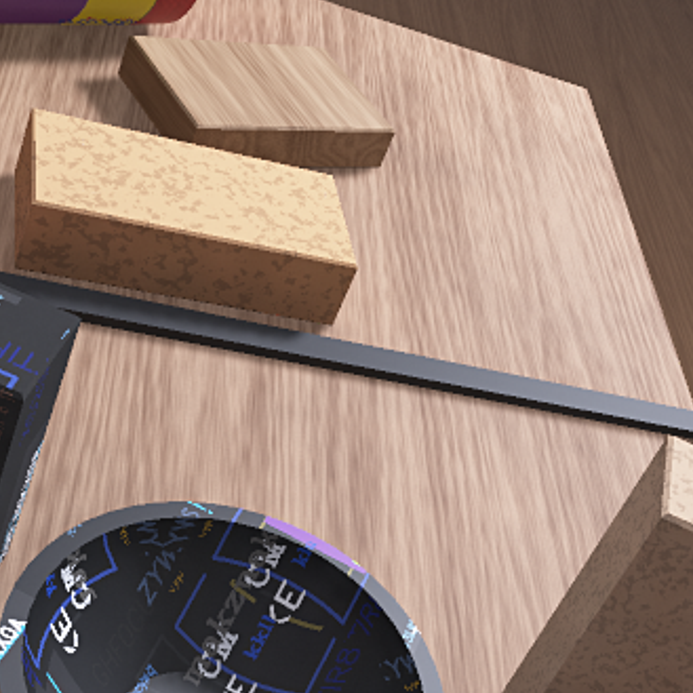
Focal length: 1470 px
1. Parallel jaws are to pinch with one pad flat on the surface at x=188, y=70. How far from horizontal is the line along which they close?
Around 90 degrees.
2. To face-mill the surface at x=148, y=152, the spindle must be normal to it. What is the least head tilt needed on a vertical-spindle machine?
Around 0 degrees.
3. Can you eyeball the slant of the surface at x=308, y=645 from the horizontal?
Around 44 degrees.
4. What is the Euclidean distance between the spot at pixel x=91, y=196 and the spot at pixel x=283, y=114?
Around 9.9 centimetres.
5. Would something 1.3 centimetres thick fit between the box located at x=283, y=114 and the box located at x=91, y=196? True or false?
True.
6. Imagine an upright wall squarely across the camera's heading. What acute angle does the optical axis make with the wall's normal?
Around 35 degrees.
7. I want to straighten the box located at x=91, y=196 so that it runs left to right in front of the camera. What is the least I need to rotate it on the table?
Around 10 degrees.
